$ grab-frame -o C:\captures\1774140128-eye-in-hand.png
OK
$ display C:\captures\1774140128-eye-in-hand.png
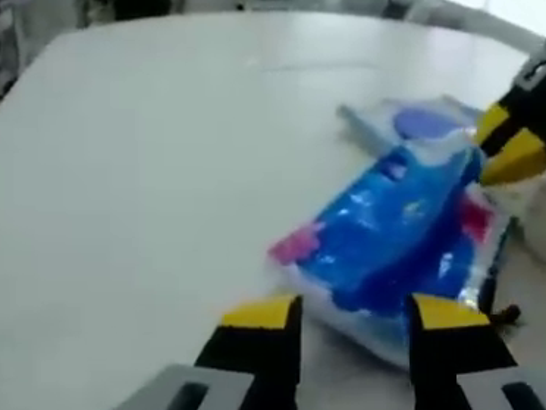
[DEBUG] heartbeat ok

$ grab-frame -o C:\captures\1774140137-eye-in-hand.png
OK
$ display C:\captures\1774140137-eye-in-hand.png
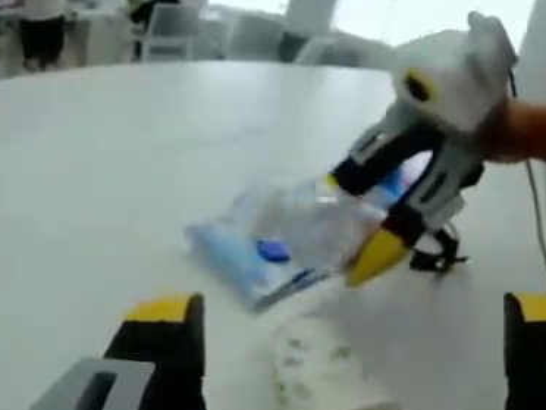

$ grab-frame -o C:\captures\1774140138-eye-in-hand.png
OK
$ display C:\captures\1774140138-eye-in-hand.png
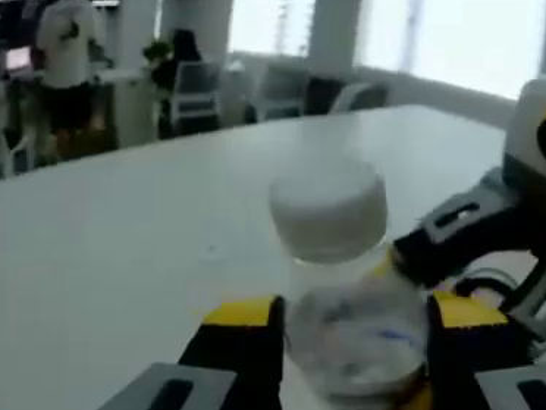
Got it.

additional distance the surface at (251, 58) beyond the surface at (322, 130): 275.8cm
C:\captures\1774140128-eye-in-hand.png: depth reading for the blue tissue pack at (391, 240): 14.7cm
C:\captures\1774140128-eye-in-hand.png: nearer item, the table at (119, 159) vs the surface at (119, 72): The table at (119, 159)
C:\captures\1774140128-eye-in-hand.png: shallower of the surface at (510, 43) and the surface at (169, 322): The surface at (169, 322)
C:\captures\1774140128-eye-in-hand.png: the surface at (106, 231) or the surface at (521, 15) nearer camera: The surface at (106, 231)
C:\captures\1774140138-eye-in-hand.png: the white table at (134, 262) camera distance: 46.5cm
